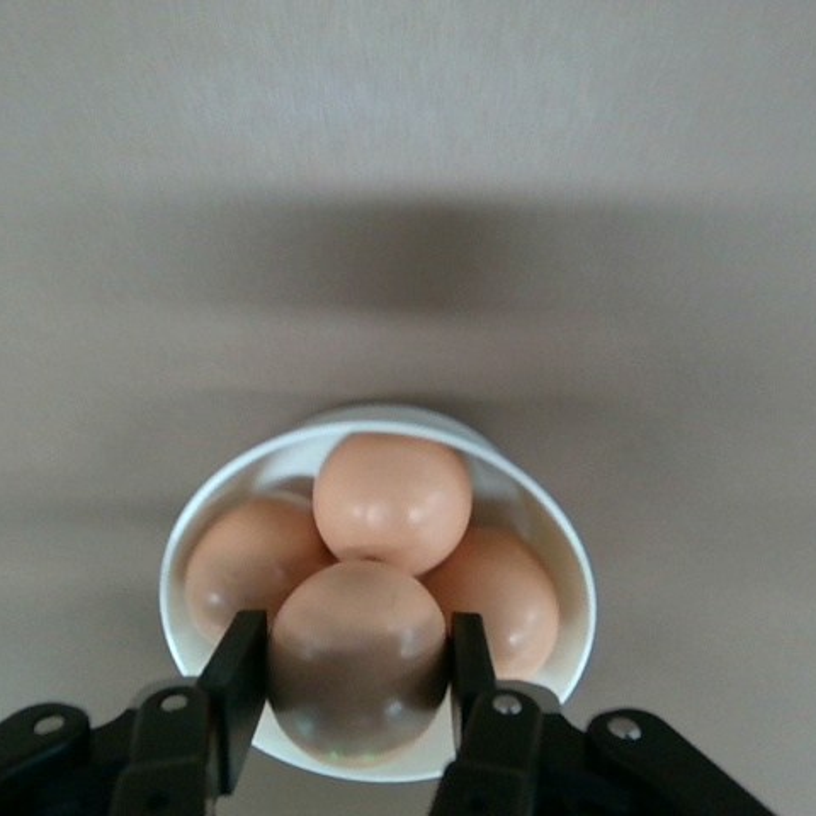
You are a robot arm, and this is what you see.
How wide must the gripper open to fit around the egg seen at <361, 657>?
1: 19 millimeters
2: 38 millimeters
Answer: 2
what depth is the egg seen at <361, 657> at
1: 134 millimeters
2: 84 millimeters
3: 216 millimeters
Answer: 1
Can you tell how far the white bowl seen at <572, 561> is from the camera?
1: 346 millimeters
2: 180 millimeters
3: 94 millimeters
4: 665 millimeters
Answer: 2
